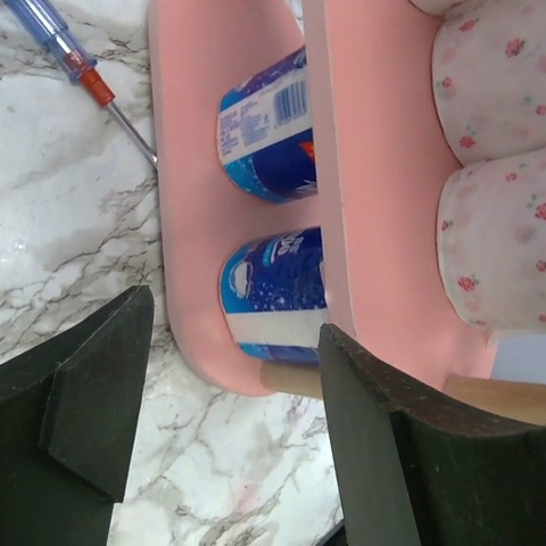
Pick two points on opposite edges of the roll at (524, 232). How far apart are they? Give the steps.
Physical size ≈ 10.5 cm
Opposite edges: (524, 154), (524, 332)
Size in pixels = 332 - 154 = 178 px
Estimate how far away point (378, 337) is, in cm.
22.6
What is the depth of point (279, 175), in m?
0.344
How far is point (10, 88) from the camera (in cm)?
30.1
